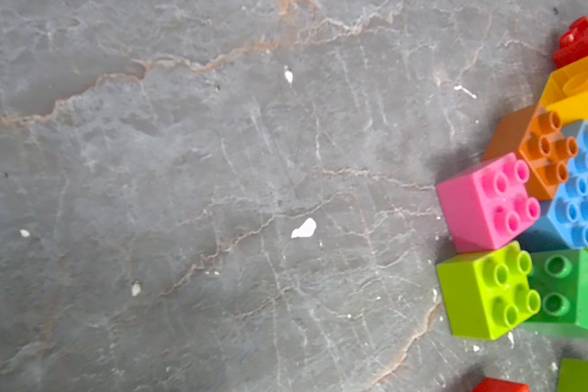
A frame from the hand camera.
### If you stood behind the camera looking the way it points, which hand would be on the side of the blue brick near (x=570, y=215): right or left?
right

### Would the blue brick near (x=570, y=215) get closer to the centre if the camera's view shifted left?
no

